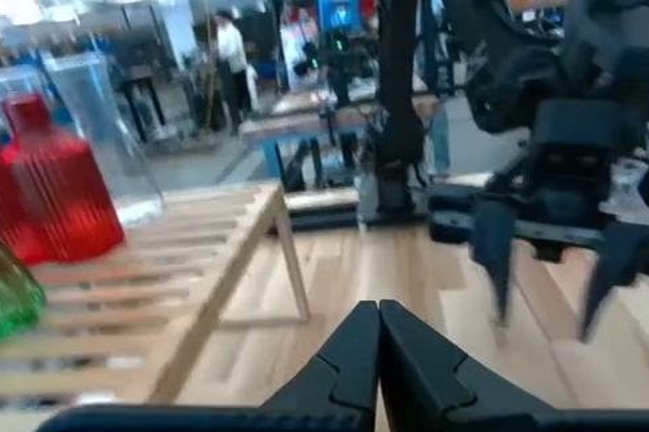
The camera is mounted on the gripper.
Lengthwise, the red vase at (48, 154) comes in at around 12.1 cm.
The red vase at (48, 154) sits 30.9 cm from the camera.
